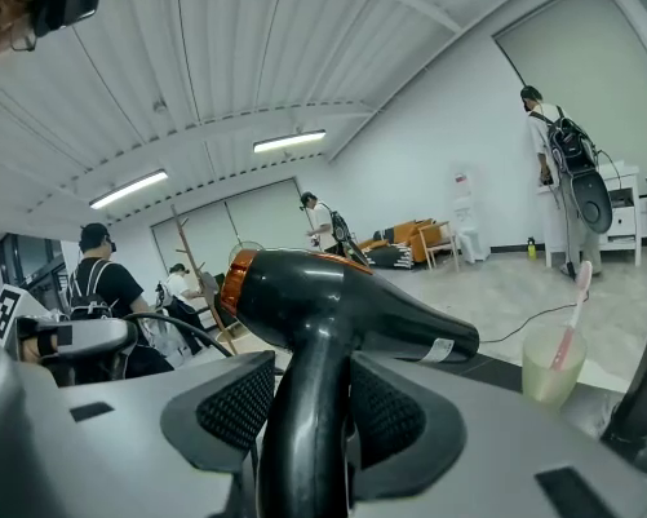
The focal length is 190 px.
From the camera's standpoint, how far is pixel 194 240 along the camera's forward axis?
3.71 meters

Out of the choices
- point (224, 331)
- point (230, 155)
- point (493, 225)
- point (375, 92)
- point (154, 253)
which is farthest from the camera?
point (154, 253)

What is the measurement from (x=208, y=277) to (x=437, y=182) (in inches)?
125.98

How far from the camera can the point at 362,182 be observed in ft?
13.26

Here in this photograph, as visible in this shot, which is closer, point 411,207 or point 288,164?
point 411,207

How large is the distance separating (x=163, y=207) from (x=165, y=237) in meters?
0.65

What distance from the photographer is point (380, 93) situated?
253.1cm

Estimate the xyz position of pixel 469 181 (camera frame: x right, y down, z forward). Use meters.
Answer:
(1.912, -1.009, 2.138)

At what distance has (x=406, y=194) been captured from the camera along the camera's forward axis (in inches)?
127.43

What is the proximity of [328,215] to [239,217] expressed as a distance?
2.43 meters

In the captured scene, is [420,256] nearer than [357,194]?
Yes

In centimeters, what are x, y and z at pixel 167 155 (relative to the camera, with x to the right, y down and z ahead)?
(-207.6, -139.7, 199.1)

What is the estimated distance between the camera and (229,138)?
247.7cm

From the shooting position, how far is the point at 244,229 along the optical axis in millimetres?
4079

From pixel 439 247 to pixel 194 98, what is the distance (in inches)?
129.71

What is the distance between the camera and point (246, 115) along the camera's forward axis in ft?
6.94

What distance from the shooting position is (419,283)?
2.38 m
